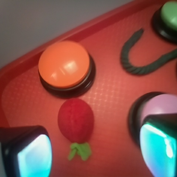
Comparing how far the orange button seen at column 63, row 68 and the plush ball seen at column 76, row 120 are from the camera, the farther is the orange button.
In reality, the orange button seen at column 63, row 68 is 6.9 centimeters wide.
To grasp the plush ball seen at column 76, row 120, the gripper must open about 4.3 centimeters.
